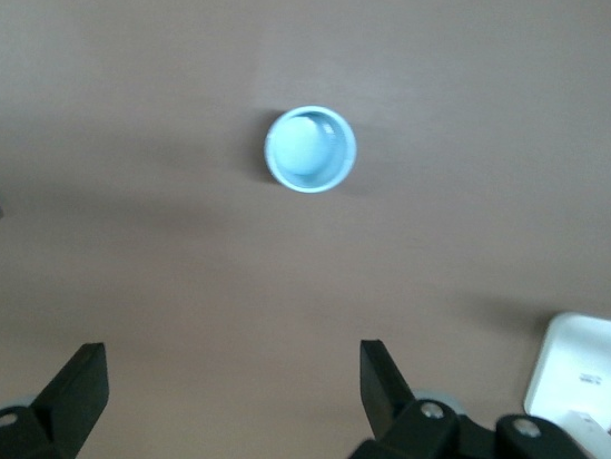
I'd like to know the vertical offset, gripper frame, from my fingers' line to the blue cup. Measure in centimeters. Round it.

7 cm up

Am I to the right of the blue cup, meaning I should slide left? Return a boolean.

False

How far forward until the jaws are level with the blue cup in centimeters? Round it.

38 cm

